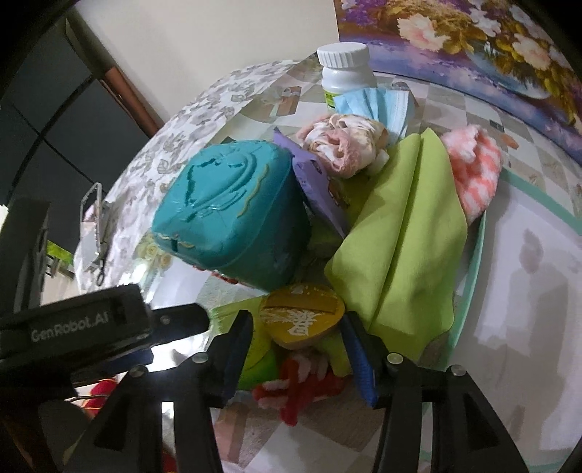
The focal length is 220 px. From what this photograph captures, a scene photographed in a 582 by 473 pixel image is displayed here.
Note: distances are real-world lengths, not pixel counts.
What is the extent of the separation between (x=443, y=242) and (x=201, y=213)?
0.437 ft

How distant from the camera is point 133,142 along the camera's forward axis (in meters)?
0.945

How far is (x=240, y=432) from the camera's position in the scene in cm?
13.0

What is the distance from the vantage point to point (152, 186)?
301mm

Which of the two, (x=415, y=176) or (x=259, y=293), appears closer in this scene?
(x=415, y=176)

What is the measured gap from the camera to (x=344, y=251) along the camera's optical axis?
4.64 inches

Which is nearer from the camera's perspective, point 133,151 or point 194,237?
point 194,237

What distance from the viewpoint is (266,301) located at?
0.129 m

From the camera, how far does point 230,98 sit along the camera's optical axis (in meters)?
0.361

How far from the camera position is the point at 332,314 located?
0.113 m

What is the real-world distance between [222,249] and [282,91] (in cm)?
32.4

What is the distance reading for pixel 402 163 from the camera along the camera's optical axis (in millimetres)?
121

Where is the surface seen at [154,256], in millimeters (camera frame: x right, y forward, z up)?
(-156, 214, 0)

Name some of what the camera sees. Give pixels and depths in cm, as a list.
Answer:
- rolled pink-cream cloth (342, 146): 11.2 cm
- yellow padded charm (302, 320): 11.3 cm
- blue face mask (375, 106): 15.6 cm
- white bottle (344, 73): 15.3 cm
- folded lime-green cloth (407, 247): 10.9 cm
- red tassel (298, 389): 10.9 cm

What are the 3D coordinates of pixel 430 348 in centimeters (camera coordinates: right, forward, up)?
(9.3, 12.3, -6.3)

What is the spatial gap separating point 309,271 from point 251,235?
79 mm

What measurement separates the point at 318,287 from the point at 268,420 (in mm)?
107

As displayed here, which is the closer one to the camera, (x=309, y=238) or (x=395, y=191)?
(x=395, y=191)
